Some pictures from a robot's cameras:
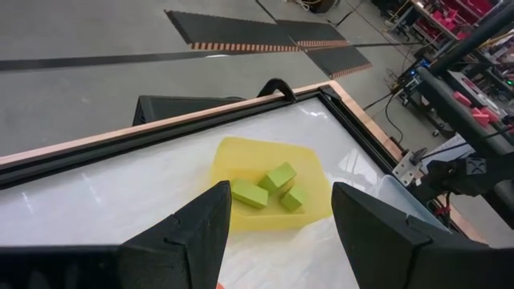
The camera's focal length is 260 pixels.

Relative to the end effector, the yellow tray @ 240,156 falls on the left.
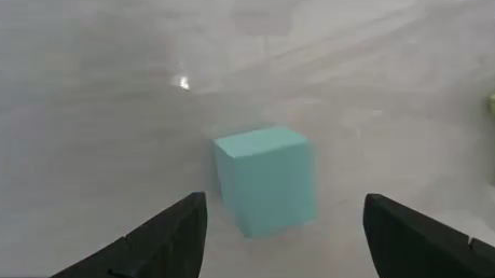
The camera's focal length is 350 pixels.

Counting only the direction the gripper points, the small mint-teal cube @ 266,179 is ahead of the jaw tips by 9 millimeters.
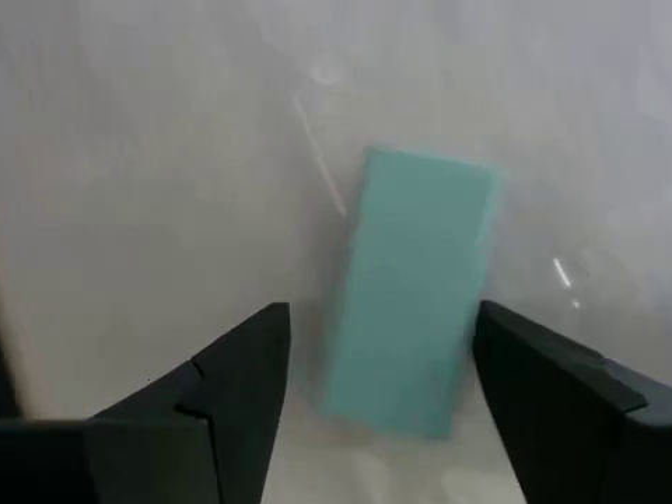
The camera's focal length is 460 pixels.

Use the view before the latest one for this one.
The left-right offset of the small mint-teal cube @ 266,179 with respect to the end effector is 6 millimeters left.
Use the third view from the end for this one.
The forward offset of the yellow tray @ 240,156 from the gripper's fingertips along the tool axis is 298 millimeters.
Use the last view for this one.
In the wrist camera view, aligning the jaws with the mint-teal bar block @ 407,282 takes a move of 2 millimeters right and 15 millimeters up.
